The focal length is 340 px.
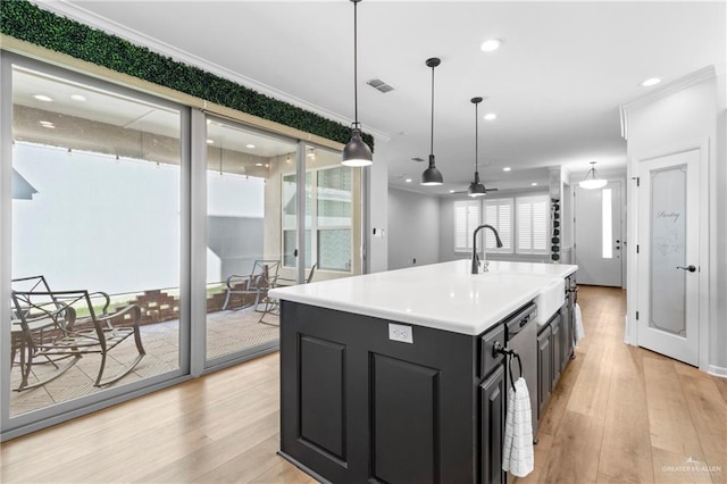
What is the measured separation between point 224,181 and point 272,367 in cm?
186

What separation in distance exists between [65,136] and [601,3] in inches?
147

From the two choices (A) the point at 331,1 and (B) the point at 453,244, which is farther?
(B) the point at 453,244

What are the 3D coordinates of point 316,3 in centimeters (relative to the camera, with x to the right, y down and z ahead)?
(-31, -156, 225)

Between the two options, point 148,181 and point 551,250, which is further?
point 551,250

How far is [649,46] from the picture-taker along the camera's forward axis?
8.97ft

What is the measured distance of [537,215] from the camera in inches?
405

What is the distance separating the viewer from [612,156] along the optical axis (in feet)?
21.6

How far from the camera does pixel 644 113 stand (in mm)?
3830

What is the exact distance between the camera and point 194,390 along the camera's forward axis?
9.16 ft

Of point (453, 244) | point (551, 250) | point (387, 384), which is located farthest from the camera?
point (453, 244)

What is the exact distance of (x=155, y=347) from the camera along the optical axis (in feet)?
9.45

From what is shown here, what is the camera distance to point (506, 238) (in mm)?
10922

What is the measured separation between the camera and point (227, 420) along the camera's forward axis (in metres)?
2.32

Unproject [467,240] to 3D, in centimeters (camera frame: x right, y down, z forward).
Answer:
(356, -6, 1175)

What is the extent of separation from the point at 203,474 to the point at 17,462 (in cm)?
107

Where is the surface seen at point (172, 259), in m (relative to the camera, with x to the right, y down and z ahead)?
(-1.65, 0.15, 2.96)

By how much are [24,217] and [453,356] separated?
9.08 ft

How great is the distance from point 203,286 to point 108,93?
1.67m

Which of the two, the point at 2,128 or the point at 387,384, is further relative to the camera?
the point at 2,128

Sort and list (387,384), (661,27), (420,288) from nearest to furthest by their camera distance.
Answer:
(387,384), (420,288), (661,27)

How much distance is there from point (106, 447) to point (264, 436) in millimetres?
912

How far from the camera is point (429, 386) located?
53.7 inches
